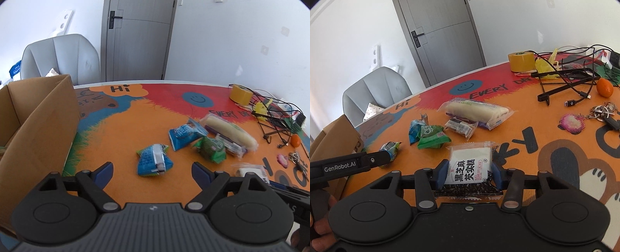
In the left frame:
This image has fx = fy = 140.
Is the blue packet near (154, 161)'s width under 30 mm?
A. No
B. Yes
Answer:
A. No
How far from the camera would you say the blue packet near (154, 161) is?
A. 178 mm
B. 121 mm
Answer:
A. 178 mm
